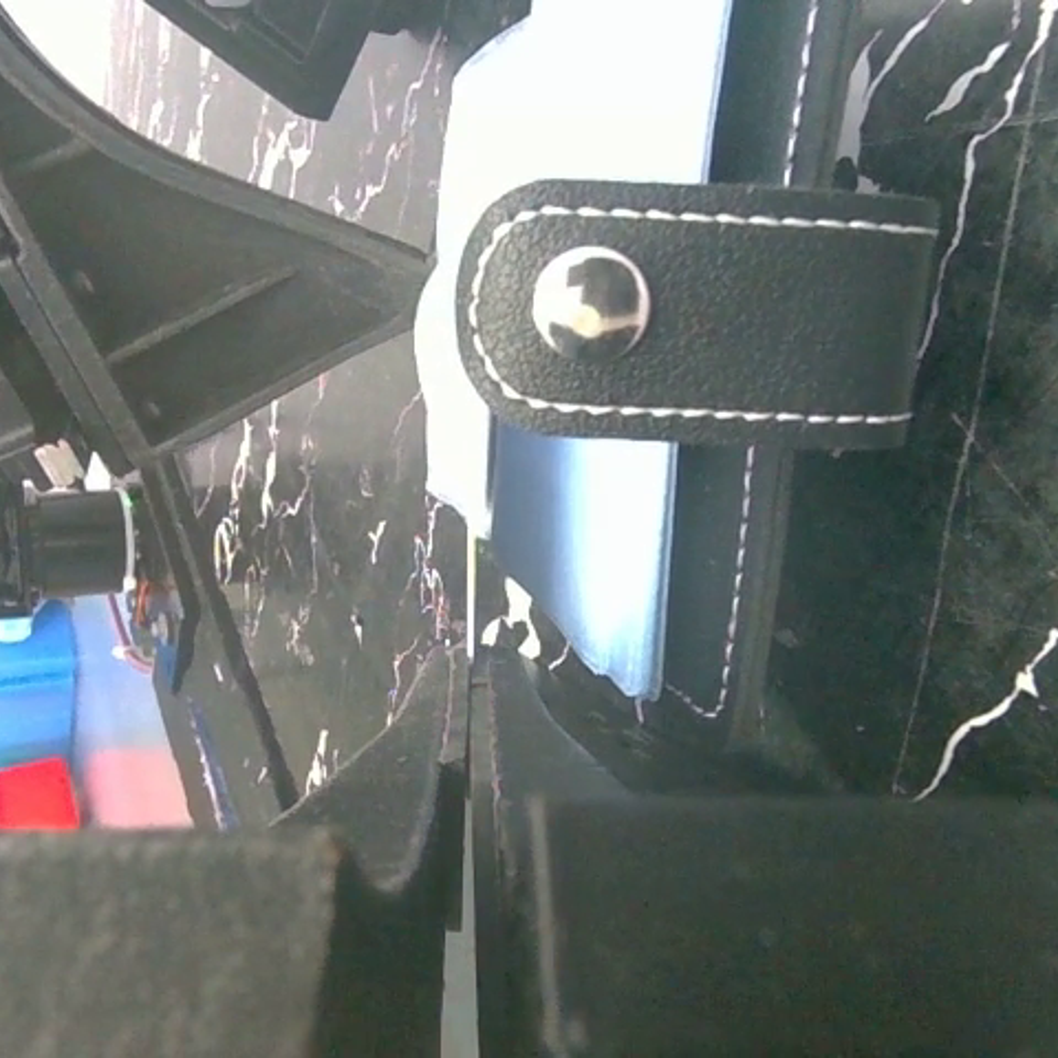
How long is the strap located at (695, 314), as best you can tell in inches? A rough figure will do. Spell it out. two inches
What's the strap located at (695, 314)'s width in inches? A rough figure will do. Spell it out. one inch
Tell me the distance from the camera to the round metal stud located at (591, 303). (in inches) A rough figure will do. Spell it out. four inches
